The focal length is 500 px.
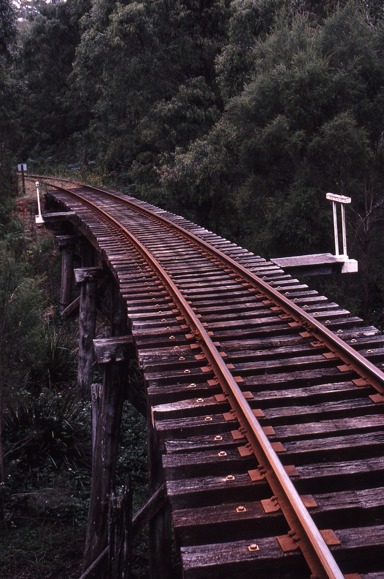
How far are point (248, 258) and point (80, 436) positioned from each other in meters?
3.64

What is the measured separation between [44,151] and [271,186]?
79.0 feet

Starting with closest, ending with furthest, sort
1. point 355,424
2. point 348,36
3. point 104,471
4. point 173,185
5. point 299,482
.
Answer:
point 299,482, point 355,424, point 104,471, point 348,36, point 173,185

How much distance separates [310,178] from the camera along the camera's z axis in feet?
39.5

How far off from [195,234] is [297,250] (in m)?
4.15

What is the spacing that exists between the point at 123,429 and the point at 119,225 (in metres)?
3.75

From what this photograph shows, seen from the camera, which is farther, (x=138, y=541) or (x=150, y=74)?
(x=150, y=74)

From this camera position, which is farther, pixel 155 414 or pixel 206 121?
pixel 206 121

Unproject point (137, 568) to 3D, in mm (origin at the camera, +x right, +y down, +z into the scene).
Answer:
(-604, 3096, 5590)

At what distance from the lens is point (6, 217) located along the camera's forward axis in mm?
16500

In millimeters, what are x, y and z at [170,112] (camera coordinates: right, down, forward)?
(-784, -6368, 18094)

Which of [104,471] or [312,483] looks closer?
[312,483]

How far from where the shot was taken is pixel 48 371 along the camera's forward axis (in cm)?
948

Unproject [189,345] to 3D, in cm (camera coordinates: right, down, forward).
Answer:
(-2, 45, 409)

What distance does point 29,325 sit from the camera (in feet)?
25.3

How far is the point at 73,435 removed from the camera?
7.42m

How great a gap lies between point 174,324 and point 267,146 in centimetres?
891

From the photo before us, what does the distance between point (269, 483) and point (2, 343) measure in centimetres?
588

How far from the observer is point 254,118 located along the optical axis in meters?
12.9

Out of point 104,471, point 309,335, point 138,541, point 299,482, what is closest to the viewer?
point 299,482

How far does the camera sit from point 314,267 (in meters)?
7.96

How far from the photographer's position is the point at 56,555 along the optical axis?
556cm

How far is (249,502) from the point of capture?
2.26m
